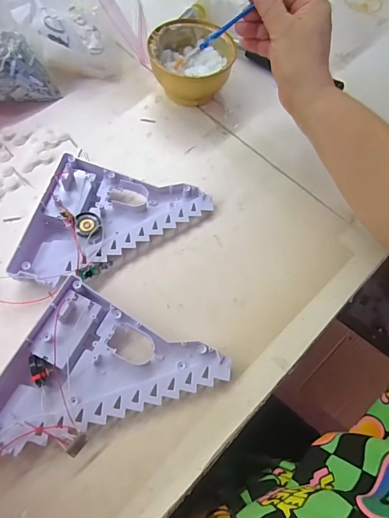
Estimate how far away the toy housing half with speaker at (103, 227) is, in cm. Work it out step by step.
Edge pixels: (55, 170), (212, 210)
Physical size: about 16.2 cm
Apparent size = sqrt((212 - 55)^2 + (210 - 170)^2) = 162 px
Focal length: about 360 px
Distance from the camera = focal length * physical size / apparent size = 360 * 16.2 / 162 = 36.0 cm
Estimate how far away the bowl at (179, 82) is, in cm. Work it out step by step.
Edge pixels: (148, 55), (237, 55)
Physical size: about 10.7 cm
Apparent size = 237 - 148 = 89 px
Distance from the camera = focal length * physical size / apparent size = 360 * 10.7 / 89 = 43.3 cm
